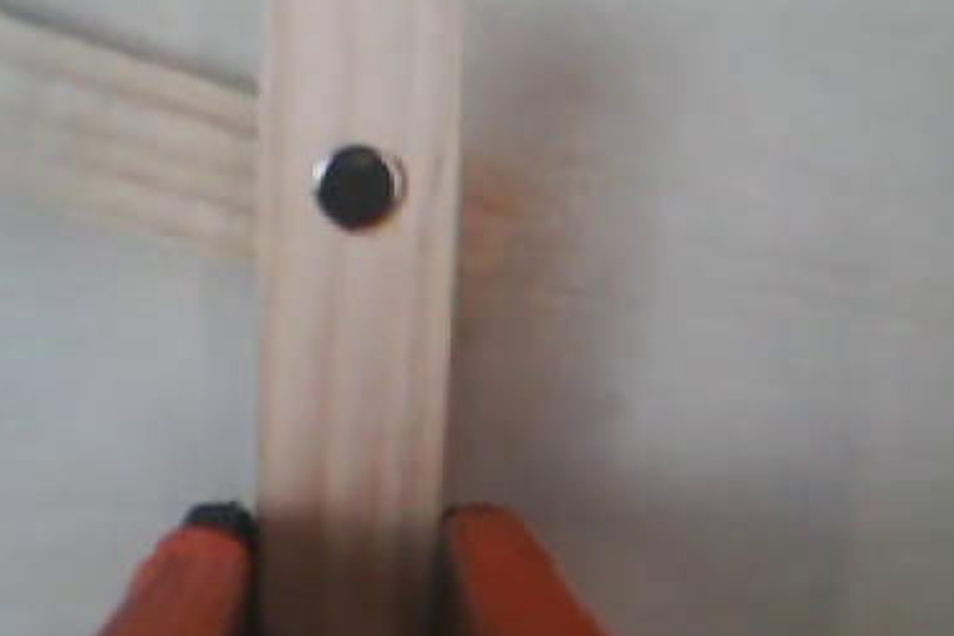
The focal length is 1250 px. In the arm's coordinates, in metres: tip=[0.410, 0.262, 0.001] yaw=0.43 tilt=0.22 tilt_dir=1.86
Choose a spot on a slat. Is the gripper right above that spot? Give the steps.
Slat: at (365, 62)
Going straight down, the gripper lands at: (345, 539)
Gap right in the picture ~ 0.000 m
Gap up in the picture ~ 0.051 m
Picture right, in the arm's axes = (cos(yaw), sin(yaw)) = (cos(0.43), sin(0.43)) = (0.909, 0.417)
Picture up, in the arm's axes = (-sin(yaw), cos(yaw)) = (-0.417, 0.909)
Move = gap right * picture right + gap up * picture up = 0.000 * (0.909, 0.417) + 0.051 * (-0.417, 0.909) = (-0.021, 0.046) m
New position = tip + move = (0.410, 0.262) + (-0.021, 0.046) = (0.389, 0.308) m
Length of the move = sqrt((-0.021)**2 + 0.046**2) = 0.051 m
Lined up (within 0.02 m)? 0.051 >= 0.02, so no
